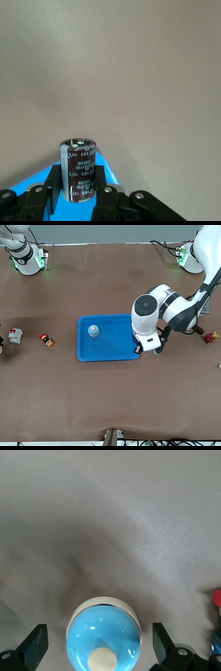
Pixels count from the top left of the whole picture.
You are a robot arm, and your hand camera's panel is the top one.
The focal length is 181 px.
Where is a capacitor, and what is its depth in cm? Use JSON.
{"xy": [77, 170], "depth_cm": 13.9}
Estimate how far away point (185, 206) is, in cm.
32.4
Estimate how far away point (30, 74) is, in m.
0.32
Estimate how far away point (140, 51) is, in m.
0.32
